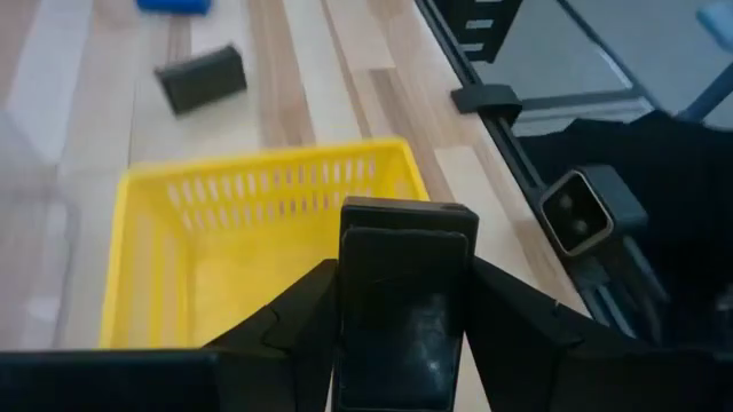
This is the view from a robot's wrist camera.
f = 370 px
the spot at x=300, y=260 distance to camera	24.0 cm
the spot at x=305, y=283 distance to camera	8.5 cm
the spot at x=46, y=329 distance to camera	20.4 cm
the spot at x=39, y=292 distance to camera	21.4 cm
